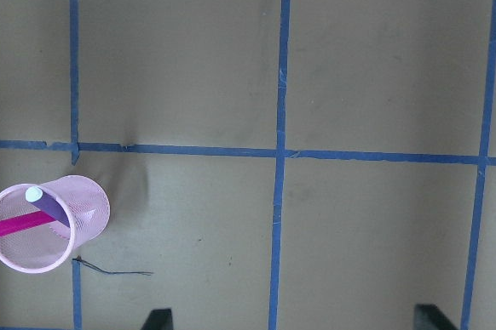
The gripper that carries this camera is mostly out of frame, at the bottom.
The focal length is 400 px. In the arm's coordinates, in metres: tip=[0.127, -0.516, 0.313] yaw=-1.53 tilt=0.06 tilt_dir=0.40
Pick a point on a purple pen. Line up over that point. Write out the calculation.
Purple pen: pixel (35, 196)
Going straight down, the gripper lands at: (278, 206)
Error right in the image: about -0.225 m
Error up in the image: about 0.030 m
Image right, in the arm's axes = (cos(yaw), sin(yaw)) = (cos(-1.53), sin(-1.53)) = (0.041, -0.999)
Image up, in the arm's axes = (-sin(yaw), cos(yaw)) = (0.999, 0.041)
Move = error right * image right + error up * image up = -0.225 * (0.041, -0.999) + 0.030 * (0.999, 0.041) = (0.021, 0.226) m
Goal = tip + move = (0.127, -0.516) + (0.021, 0.226) = (0.148, -0.290) m
Distance to move = sqrt(0.021^2 + 0.226^2) = 0.227 m
Lined up before the move (within 0.02 m)? 0.227 >= 0.02, so no
